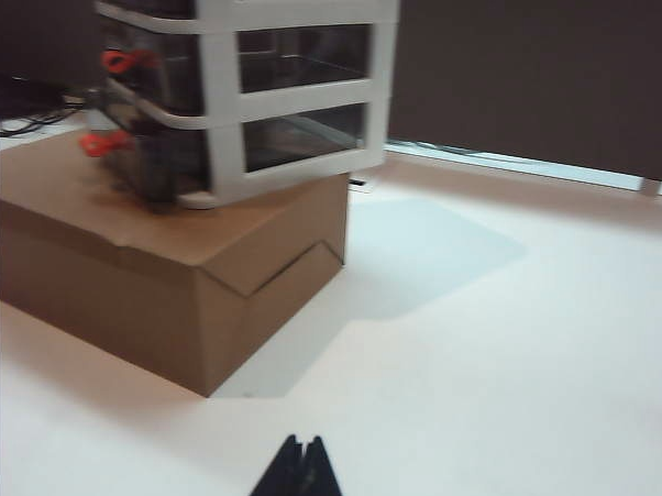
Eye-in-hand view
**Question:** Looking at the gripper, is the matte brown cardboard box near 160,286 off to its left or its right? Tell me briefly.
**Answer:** Going by the photo, left.

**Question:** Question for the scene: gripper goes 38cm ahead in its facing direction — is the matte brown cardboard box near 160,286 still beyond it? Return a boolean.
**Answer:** False

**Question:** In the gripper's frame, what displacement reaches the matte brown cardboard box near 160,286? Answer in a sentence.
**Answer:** Shift 9.9cm to the left, 7.2cm down and 16.1cm forward.

